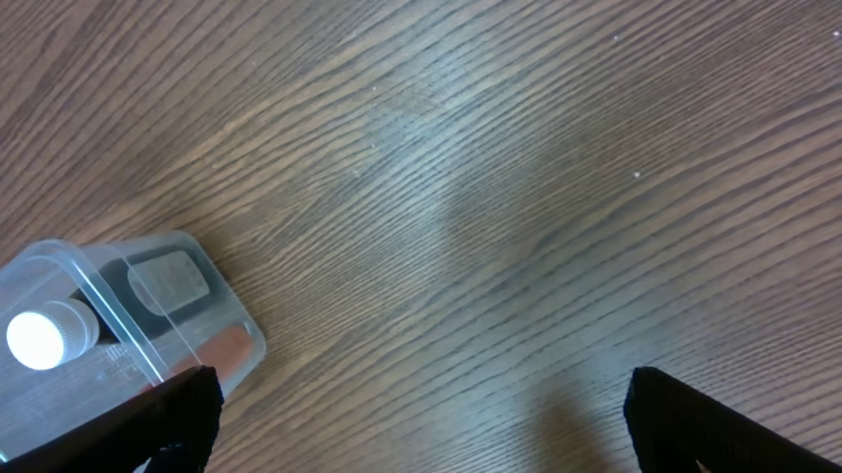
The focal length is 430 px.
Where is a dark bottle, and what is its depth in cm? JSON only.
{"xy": [162, 284], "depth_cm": 25.4}
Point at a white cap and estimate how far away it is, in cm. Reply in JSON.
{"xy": [54, 330], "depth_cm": 19.8}
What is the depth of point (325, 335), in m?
0.30
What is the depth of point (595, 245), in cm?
26.1
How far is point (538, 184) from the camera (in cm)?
26.0
